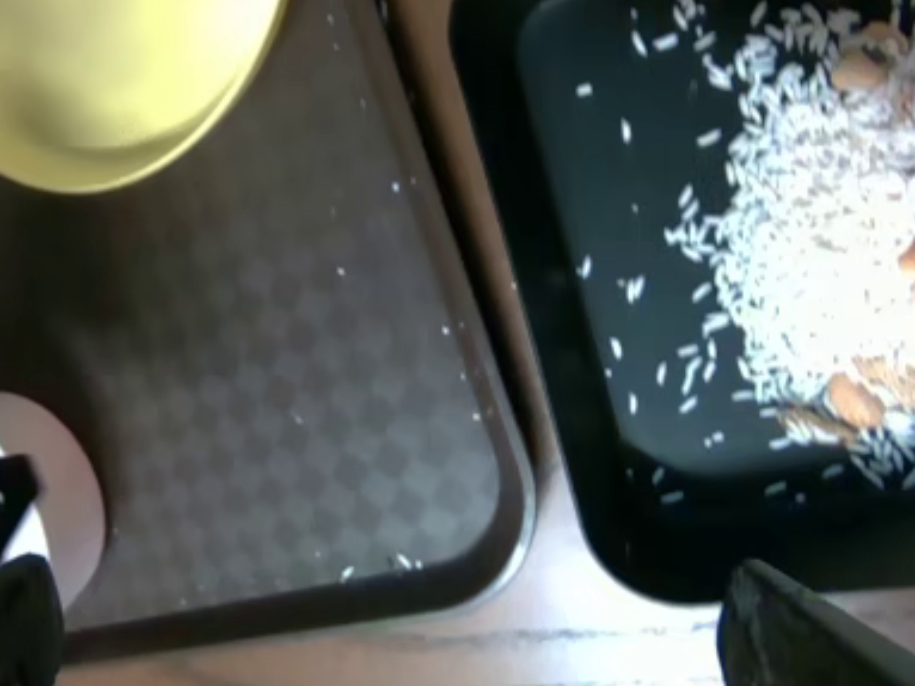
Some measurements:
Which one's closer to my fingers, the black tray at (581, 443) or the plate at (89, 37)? black tray
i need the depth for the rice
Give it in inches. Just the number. 8.3
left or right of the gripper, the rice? right
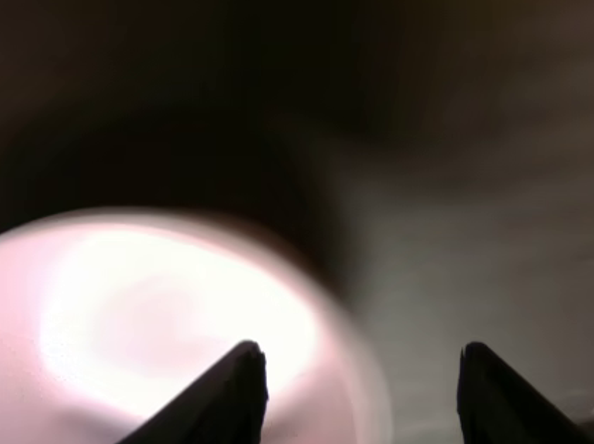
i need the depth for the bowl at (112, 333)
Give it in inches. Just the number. 5.9
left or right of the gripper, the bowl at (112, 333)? left
